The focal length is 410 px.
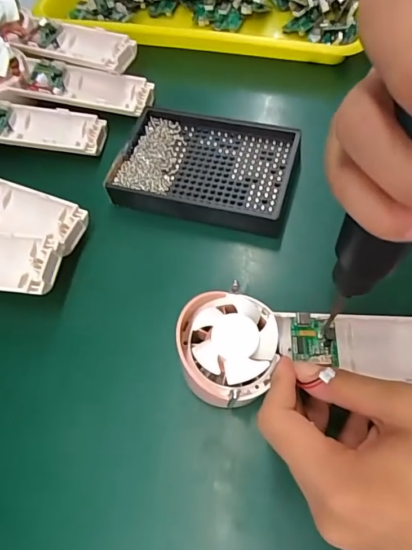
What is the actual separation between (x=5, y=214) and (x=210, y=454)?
232mm

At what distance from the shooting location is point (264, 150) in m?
0.334

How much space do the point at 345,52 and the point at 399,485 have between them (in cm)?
34.7

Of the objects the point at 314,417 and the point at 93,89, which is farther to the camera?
the point at 93,89

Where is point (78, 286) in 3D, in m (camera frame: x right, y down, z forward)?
(-0.099, 0.008, 0.332)

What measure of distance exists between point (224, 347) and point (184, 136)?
20.0cm

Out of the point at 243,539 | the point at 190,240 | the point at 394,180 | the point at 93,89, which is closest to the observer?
the point at 394,180

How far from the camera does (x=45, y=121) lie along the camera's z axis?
0.369 metres

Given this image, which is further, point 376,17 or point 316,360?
point 316,360

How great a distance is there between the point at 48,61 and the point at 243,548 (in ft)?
1.357

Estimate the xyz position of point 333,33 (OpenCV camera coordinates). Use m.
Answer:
(0.121, -0.229, 0.384)

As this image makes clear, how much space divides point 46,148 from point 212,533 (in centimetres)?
30.9

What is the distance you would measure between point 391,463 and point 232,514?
0.108 metres

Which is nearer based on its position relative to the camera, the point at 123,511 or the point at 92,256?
the point at 123,511

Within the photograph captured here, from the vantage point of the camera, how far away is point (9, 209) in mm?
329

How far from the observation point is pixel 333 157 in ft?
0.509

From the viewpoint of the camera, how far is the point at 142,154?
344 mm

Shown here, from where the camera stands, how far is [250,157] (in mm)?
333

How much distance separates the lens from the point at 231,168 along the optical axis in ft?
1.085

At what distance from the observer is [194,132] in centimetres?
35.1

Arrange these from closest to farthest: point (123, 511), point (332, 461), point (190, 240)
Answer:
point (332, 461), point (123, 511), point (190, 240)

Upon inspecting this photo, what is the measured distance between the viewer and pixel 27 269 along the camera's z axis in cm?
29.2

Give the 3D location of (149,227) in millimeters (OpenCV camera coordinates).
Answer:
(-44, -38, 332)
